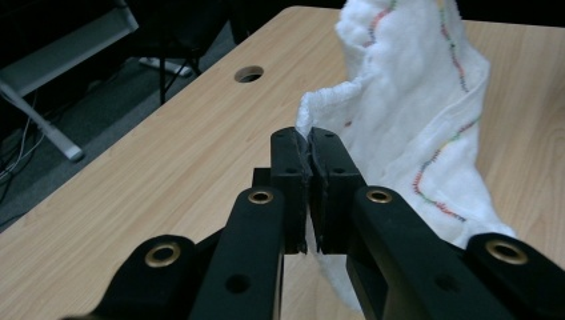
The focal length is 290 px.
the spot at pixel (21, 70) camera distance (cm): 150.2
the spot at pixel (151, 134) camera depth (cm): 41.5
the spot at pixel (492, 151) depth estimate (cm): 29.4
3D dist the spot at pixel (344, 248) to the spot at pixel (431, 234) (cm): 3.2
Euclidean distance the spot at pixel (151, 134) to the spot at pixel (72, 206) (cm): 13.2
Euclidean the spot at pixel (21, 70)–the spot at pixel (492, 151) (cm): 204.0
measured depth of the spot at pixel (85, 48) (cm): 172.9
